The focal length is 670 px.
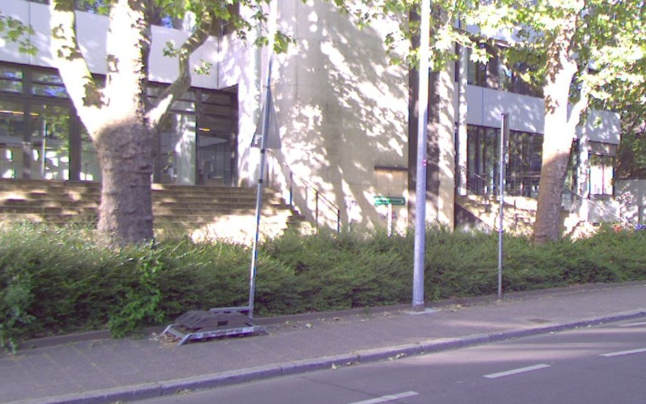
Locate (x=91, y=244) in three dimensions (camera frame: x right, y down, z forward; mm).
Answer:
(-2848, 507, 8727)

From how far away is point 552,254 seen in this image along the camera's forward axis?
12.9m

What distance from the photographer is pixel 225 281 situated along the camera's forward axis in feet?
29.8

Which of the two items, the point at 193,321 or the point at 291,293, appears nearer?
the point at 193,321

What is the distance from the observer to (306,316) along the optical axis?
9.48 m

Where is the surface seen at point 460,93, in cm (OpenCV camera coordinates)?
(498, -377, 2370)

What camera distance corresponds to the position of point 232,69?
862 inches

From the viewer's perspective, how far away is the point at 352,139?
64.9 ft

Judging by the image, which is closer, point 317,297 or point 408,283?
point 317,297

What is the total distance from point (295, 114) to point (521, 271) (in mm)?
9169

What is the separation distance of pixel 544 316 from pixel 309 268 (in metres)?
3.73

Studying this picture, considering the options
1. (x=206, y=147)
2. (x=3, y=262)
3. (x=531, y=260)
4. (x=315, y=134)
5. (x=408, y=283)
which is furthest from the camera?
(x=206, y=147)

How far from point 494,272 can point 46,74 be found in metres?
18.8

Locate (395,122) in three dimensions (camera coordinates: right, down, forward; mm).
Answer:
(2265, -2374, 20635)

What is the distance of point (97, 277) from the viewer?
809cm

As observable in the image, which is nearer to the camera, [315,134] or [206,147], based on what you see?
[315,134]

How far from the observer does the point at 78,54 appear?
30.4ft

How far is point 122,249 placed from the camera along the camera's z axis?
862cm

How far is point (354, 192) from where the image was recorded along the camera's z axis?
1984 cm

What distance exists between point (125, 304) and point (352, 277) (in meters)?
3.35

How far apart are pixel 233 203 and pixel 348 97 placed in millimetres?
4798

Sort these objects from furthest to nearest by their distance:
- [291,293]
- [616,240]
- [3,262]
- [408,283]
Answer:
[616,240], [408,283], [291,293], [3,262]

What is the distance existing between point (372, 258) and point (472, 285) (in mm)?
1918
